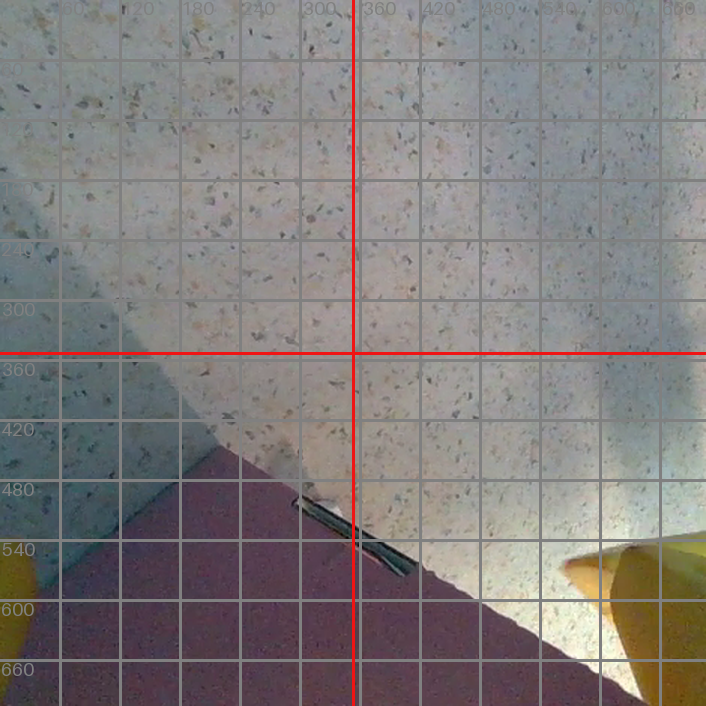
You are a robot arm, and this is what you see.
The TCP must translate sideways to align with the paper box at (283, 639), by 0.007 meters left.
